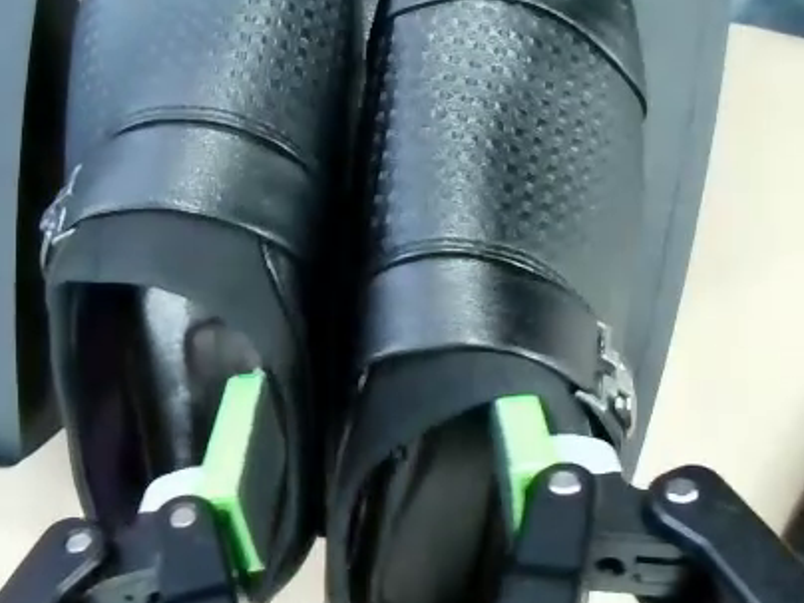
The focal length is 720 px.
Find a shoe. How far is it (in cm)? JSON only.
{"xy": [500, 176], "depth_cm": 14.2}
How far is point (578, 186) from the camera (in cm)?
14.7
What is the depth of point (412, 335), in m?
0.124
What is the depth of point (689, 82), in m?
0.227
